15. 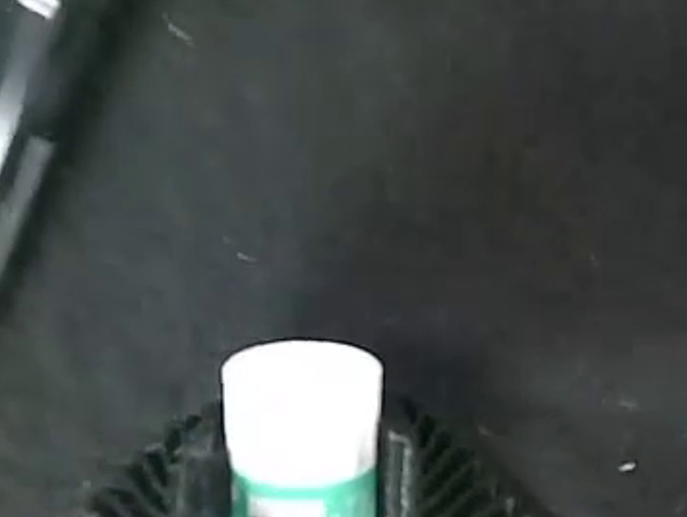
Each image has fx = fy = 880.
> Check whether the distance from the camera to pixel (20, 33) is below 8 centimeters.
no
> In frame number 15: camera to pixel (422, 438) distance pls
12.1 centimeters
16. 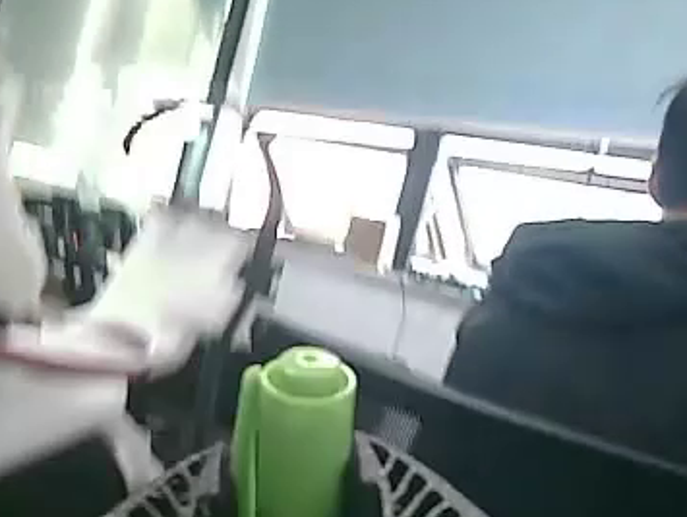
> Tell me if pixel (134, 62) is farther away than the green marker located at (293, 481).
yes
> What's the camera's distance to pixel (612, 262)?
86.7 centimeters
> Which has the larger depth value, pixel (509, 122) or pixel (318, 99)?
pixel (318, 99)
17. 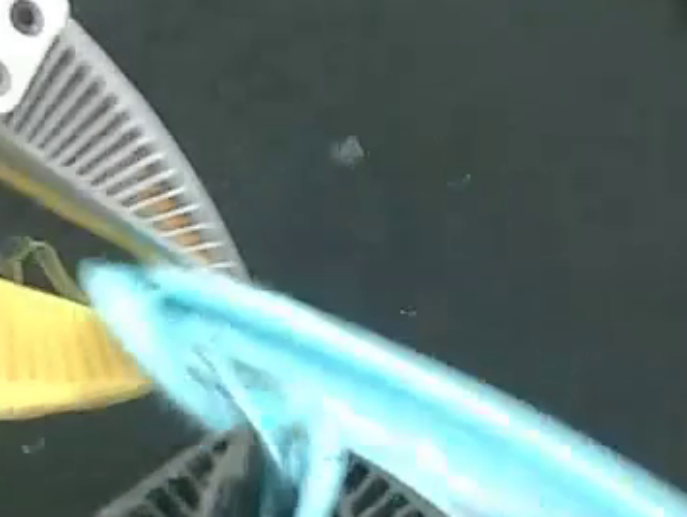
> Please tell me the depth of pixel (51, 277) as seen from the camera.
30.7 centimeters
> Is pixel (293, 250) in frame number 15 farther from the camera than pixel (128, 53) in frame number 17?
no
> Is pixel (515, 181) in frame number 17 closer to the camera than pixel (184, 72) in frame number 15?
no
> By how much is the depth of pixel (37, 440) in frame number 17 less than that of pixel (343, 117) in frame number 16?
271.5 centimeters
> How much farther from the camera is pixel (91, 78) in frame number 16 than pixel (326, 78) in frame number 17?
280.2 centimeters
